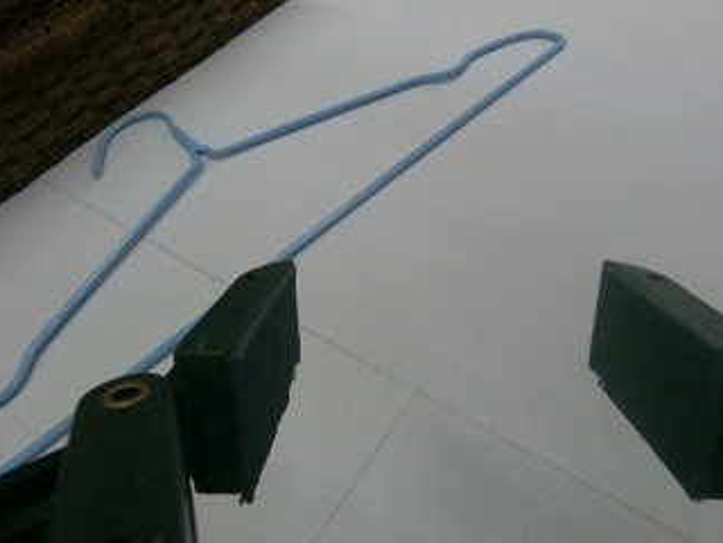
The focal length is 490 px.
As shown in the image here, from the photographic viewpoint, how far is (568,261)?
188mm

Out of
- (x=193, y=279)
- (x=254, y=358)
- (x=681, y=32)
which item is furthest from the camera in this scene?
(x=681, y=32)

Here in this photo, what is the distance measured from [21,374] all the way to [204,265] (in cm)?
8.8

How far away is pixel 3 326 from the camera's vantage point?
24.8cm

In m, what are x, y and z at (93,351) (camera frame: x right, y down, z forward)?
(-0.116, 0.035, 0.223)

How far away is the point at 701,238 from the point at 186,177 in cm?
25.4

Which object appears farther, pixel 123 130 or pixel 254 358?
pixel 123 130

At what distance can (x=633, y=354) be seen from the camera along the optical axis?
0.085 m

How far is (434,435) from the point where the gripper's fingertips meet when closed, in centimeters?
6.9

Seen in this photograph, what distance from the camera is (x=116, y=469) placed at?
56 mm

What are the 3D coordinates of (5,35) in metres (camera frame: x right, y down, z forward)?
(-0.199, -0.133, 0.292)

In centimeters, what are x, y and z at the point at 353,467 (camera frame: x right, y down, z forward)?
(-0.2, 6.4, 16.1)

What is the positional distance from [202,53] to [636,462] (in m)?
0.380

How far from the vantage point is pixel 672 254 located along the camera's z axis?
0.583 ft

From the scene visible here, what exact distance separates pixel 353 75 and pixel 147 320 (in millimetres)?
193

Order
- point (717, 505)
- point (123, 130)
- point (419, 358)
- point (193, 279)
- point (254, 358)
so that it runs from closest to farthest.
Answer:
point (254, 358) → point (717, 505) → point (419, 358) → point (193, 279) → point (123, 130)

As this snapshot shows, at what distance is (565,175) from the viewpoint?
0.216 metres

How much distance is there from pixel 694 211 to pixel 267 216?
19.1 cm

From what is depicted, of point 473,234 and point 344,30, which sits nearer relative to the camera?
point 473,234

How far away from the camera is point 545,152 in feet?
0.749

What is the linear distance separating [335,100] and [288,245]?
11.5 centimetres

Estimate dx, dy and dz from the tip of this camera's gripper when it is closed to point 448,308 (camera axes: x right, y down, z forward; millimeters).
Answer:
(16, 8, 78)

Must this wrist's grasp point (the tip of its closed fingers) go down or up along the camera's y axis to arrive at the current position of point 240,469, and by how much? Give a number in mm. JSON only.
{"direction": "down", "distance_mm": 23}

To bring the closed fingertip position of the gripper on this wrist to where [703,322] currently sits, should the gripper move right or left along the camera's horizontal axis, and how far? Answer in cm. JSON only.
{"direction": "right", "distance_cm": 3.4}

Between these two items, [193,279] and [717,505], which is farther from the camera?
[193,279]

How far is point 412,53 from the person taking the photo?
314 mm

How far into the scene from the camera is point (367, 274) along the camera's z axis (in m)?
0.210
